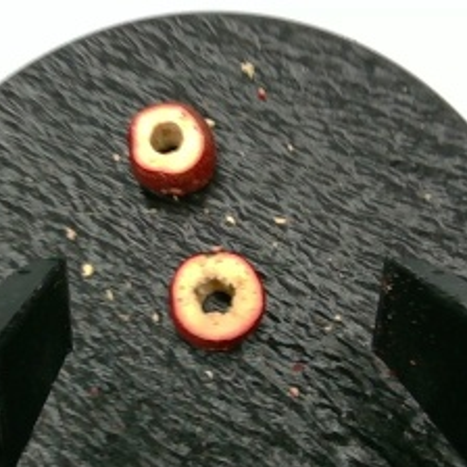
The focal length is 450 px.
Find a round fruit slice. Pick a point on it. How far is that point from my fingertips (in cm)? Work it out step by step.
Where the fingertips would meet: at (218, 276), depth ~ 11.2 cm
Round fruit slice: at (217, 297), depth ~ 13.8 cm
Forward = object depth - fingertip depth = 13.8 - 11.2 = 2.6 cm
Right of the fingertips ~ 0.2 cm
Down from the fingertips ~ 0.8 cm
Total distance = sqrt(forward**2 + right**2 + down**2) = sqrt(2.6**2 + 0.2**2 + 0.8**2) = 2.7 cm
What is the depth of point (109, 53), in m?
0.170
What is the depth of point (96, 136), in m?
0.168
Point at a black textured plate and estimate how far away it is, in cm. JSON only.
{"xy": [282, 420], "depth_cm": 13.4}
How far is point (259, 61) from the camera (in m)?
0.162
